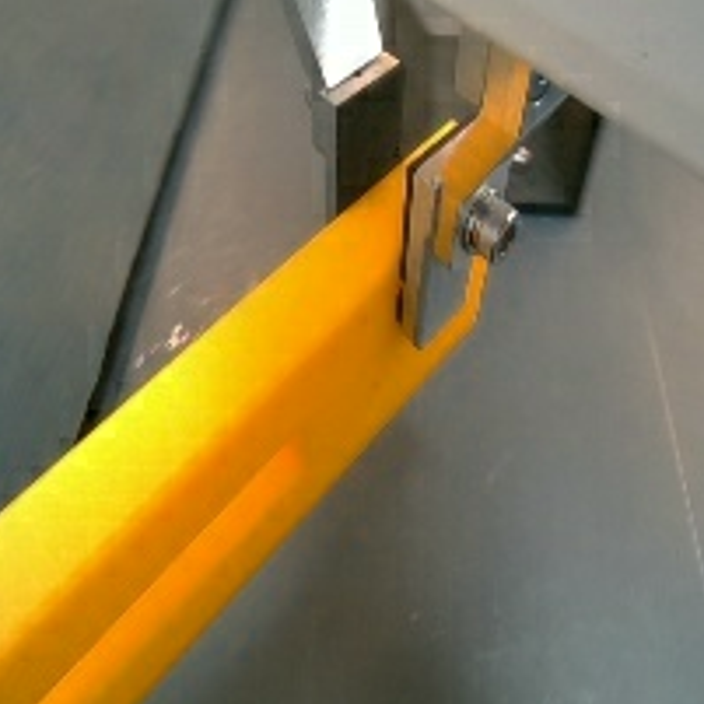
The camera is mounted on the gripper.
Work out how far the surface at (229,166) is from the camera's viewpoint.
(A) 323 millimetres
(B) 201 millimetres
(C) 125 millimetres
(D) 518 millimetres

(A)

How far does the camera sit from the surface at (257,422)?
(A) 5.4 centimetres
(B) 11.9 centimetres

(B)

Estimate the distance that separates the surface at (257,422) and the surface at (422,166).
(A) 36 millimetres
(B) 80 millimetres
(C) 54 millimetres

(C)

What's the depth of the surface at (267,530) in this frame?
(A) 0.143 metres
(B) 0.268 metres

(A)

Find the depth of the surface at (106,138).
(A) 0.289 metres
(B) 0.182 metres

(A)

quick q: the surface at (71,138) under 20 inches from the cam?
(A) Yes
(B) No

(A)

